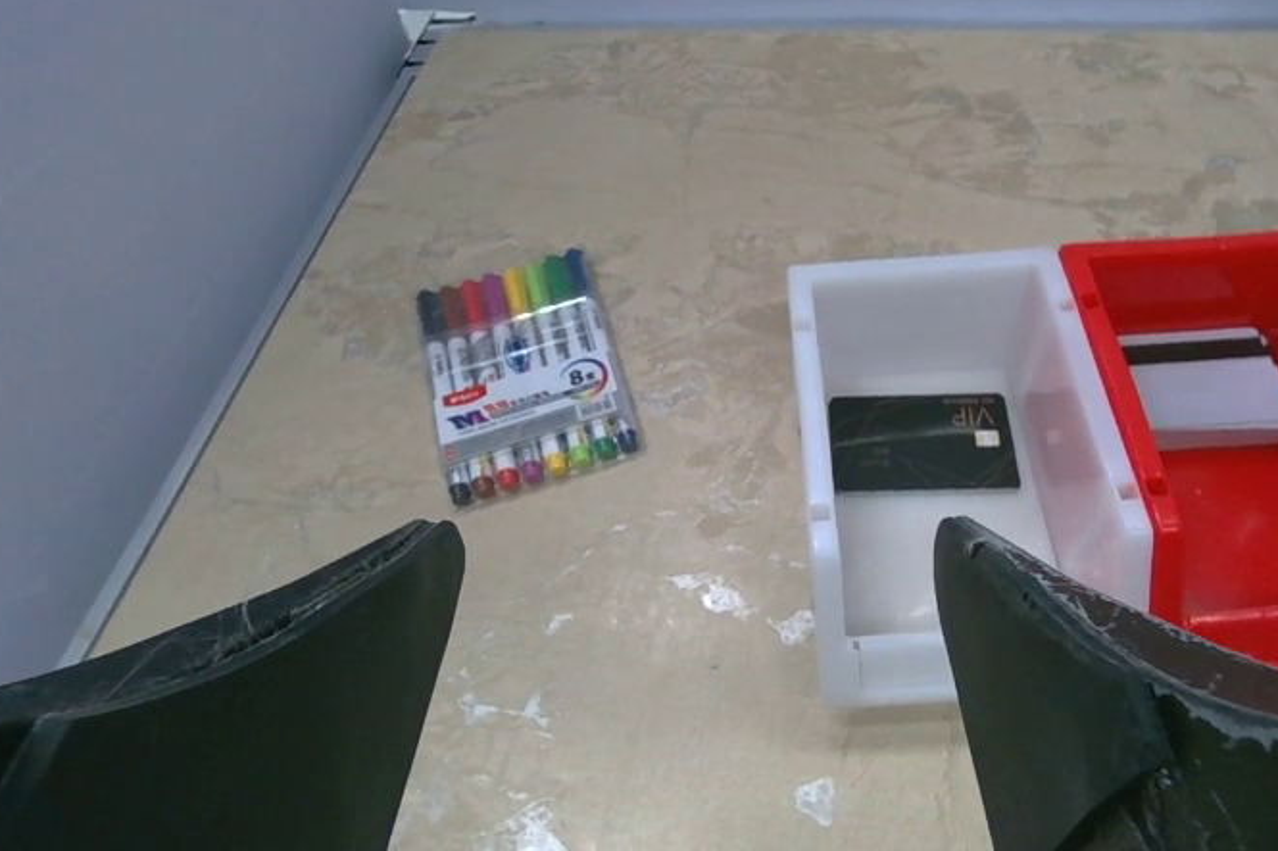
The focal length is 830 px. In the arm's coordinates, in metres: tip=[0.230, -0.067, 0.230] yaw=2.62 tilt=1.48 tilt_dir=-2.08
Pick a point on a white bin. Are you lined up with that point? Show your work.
White bin: pixel (948, 323)
Where the gripper would land, going straight down: (760, 795)
Offset right in the image ≈ 0.093 m
Offset up in the image ≈ 0.191 m
Image right, in the arm's axes = (cos(yaw), sin(yaw)) = (cos(2.62), sin(2.62)) = (-0.867, 0.498)
Image up, in the arm's axes = (-sin(yaw), cos(yaw)) = (-0.498, -0.867)
Move = offset right * image right + offset up * image up = 0.093 * (-0.867, 0.498) + 0.191 * (-0.498, -0.867) = (-0.176, -0.119) m
New position = tip + move = (0.230, -0.067) + (-0.176, -0.119) = (0.054, -0.186) m
Length of the move = sqrt((-0.176)^2 + (-0.119)^2) = 0.212 m
Lined up (within 0.02 m)? 0.212 >= 0.02, so no
